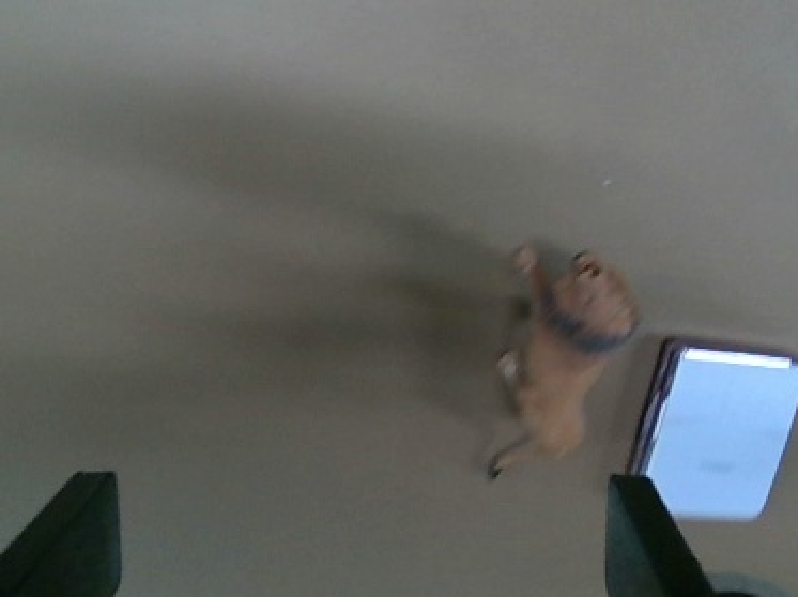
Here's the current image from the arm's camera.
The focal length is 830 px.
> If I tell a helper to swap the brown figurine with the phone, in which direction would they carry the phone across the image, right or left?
Left.
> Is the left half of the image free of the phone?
Yes.
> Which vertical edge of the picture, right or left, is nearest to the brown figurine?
Right.
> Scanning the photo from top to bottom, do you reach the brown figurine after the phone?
No.
